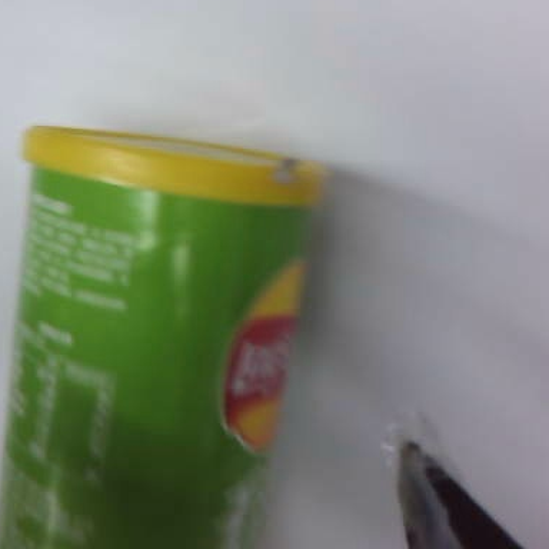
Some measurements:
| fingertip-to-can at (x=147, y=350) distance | 31 millimetres. |
